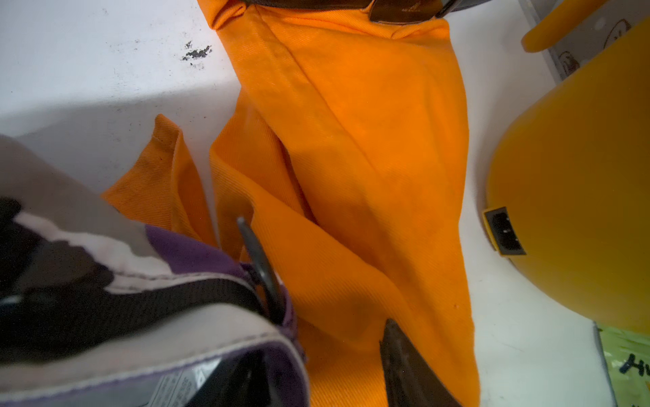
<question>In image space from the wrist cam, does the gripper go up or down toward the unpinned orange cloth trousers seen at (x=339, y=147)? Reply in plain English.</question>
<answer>In my own camera frame, to point at the unpinned orange cloth trousers I have to go up.</answer>
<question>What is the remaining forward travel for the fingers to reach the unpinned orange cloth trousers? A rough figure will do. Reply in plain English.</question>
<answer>Moving straight along its axis, the tool tip reaches the level of the unpinned orange cloth trousers after 79 mm.</answer>
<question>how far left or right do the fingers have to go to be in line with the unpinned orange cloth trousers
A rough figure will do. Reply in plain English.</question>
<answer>The left-right offset of the unpinned orange cloth trousers with respect to the end effector is 9 mm right.</answer>
